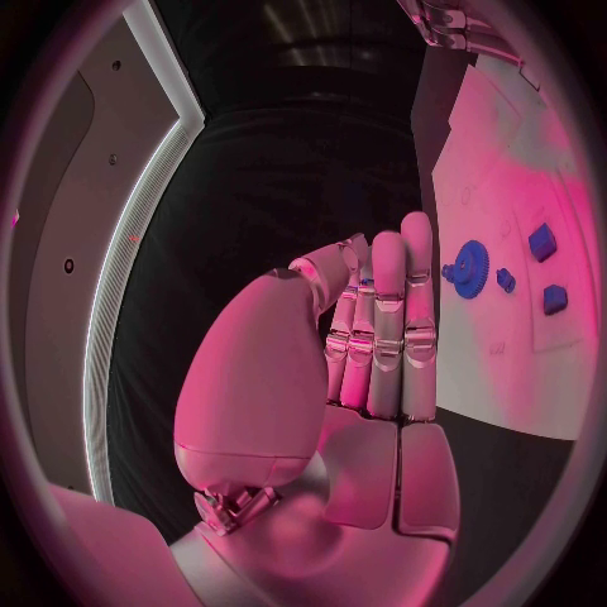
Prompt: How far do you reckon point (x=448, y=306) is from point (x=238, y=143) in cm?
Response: ~140.2 centimetres

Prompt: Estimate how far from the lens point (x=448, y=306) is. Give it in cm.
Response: Approximately 21.3 centimetres.

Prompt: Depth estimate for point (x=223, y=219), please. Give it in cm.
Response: Roughly 82.3 centimetres from the viewpoint.

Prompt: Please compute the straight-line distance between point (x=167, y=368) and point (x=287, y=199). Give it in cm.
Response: Straight line: 94.0 centimetres.

